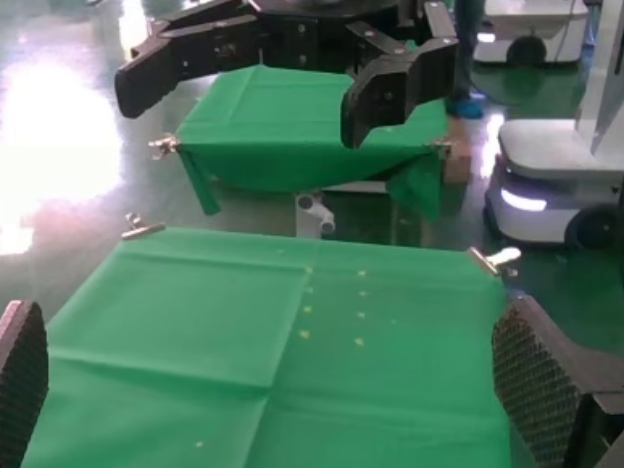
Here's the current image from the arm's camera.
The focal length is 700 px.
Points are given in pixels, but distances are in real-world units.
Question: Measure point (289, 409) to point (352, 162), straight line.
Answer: 33.8in

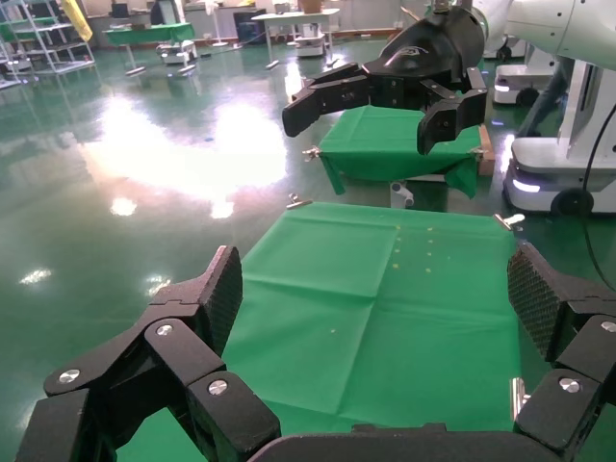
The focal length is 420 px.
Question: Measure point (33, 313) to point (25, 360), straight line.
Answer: 12.2in

